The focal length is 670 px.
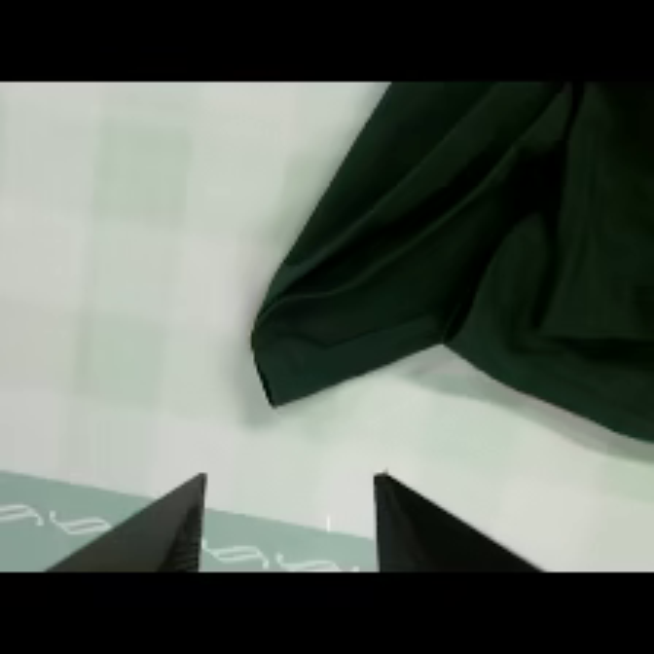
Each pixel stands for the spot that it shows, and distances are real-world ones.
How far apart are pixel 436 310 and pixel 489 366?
3.2 centimetres

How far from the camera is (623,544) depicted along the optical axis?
30.1 cm

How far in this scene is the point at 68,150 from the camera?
0.925 ft

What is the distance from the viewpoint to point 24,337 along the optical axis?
0.29 meters

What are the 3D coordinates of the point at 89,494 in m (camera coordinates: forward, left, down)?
(0.304, 0.088, 0.059)

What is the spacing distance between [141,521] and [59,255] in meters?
0.17

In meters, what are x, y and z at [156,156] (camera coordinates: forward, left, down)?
(0.282, 0.054, -0.088)

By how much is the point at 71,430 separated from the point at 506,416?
19.3 cm

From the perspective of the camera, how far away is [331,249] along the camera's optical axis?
27.3 centimetres

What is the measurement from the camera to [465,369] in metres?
0.29

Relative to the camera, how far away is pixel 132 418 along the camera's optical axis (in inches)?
11.77

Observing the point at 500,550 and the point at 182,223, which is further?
the point at 182,223

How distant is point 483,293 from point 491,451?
0.236ft

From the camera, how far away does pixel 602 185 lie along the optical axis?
26.8 cm

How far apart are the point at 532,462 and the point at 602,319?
0.07 m

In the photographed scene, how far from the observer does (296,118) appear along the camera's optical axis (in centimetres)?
27.8

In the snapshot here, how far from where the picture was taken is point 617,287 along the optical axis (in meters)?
0.27

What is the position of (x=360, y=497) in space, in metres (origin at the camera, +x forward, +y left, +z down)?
(0.301, -0.035, 0.060)

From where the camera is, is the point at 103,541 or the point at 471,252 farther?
the point at 471,252

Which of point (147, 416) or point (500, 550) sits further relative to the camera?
point (147, 416)

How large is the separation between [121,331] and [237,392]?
58 millimetres
